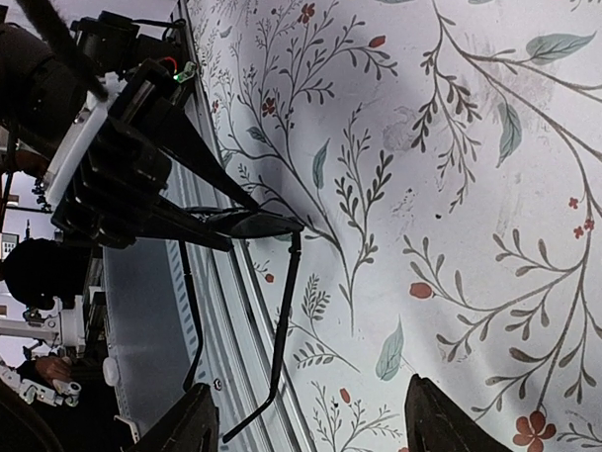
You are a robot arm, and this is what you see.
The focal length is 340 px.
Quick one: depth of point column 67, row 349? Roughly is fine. About 79 centimeters from the camera.
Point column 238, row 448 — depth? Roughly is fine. Approximately 22 centimeters.
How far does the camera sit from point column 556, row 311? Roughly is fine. Maybe 9 centimeters.
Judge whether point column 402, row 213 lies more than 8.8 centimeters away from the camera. yes
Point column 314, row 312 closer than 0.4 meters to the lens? yes
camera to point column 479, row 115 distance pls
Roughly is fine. About 12 centimeters.
